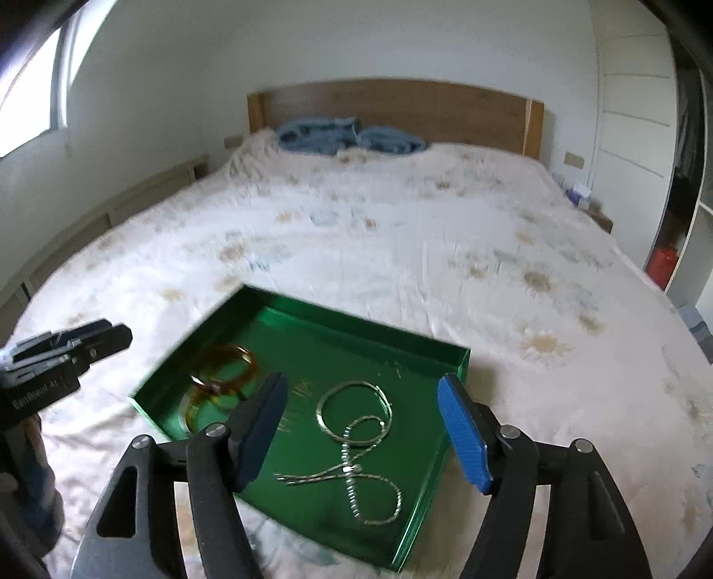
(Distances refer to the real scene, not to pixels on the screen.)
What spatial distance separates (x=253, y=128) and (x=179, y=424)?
1863mm

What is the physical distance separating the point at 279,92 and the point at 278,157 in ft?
2.093

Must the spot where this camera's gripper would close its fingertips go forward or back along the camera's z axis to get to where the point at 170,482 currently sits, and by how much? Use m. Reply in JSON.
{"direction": "back", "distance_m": 0.070}

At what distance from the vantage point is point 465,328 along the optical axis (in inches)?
12.79

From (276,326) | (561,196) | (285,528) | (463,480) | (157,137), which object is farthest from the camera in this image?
(157,137)

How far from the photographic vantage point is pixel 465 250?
1.594 ft

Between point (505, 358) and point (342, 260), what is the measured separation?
0.296m

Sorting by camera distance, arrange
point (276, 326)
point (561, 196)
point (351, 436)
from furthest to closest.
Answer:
1. point (561, 196)
2. point (276, 326)
3. point (351, 436)

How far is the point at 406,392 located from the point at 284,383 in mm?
180

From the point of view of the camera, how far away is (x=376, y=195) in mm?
758

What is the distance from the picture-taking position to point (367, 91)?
4.105ft

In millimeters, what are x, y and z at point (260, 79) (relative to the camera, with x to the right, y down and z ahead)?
(-686, -1485, 1269)

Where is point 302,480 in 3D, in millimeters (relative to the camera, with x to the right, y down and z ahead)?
(-50, 147, 190)

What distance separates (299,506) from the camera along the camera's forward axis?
173 millimetres

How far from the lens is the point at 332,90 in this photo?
49.98 inches

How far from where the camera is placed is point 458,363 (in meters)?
0.275

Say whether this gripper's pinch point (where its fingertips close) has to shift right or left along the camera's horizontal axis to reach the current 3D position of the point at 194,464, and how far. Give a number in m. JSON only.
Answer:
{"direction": "left", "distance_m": 0.048}

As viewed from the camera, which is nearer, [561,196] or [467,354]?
[467,354]

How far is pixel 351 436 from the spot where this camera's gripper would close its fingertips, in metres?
0.127

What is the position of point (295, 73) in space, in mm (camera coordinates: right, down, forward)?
(-428, -1449, 1240)

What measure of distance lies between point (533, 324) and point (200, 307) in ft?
1.566

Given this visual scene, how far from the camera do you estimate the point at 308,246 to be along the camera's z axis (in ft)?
1.647

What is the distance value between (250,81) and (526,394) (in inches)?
83.28

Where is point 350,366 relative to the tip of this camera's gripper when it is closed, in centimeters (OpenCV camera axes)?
(-1.5, 3.1, 15.8)

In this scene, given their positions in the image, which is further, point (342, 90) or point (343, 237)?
point (342, 90)

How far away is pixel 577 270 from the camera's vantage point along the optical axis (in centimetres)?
44.3
